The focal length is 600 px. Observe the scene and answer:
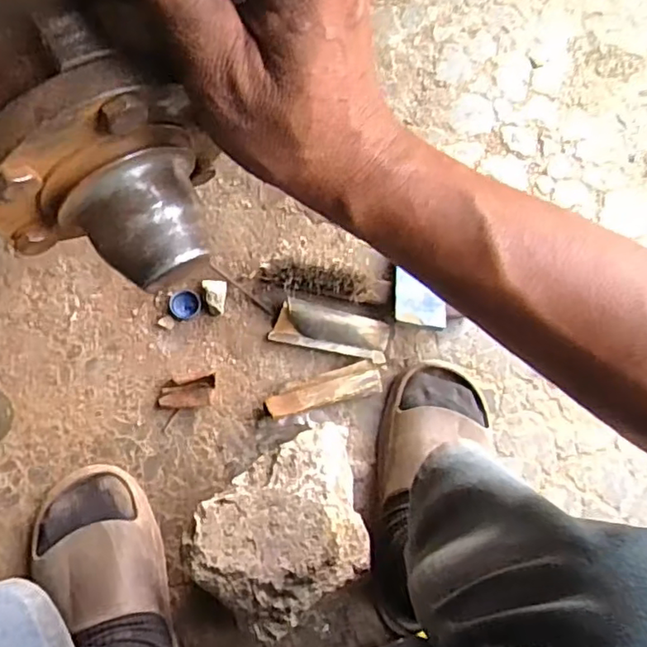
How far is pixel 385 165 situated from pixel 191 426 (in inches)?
18.77

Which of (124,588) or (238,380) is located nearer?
(124,588)

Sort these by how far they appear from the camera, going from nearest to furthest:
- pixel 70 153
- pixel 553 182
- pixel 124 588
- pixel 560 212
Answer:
pixel 70 153 < pixel 560 212 < pixel 124 588 < pixel 553 182

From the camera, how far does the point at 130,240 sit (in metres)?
0.237

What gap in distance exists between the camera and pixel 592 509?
672mm

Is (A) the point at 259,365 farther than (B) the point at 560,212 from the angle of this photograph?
Yes

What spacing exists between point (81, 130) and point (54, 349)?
47.2 cm

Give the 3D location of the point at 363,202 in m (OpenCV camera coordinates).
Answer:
(0.016, -0.048, 0.237)

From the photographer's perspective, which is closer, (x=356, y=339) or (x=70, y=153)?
(x=70, y=153)

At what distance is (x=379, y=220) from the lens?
0.240 m

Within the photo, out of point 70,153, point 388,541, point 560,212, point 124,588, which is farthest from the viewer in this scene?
point 388,541

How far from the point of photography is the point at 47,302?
0.638 metres

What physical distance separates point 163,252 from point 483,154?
56.3 centimetres

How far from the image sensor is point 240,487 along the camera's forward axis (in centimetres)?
56.8

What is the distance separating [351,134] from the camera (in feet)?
0.727

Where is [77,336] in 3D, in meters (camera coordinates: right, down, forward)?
(-0.262, 0.014, 0.640)

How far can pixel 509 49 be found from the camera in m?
0.719

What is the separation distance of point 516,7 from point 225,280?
0.483 m

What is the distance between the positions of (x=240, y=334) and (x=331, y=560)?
0.258 meters

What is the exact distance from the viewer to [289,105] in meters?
0.202

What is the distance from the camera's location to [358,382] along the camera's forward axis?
65.5 centimetres

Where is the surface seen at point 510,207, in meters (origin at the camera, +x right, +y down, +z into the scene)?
(0.075, -0.047, 0.241)

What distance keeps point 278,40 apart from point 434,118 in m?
0.561
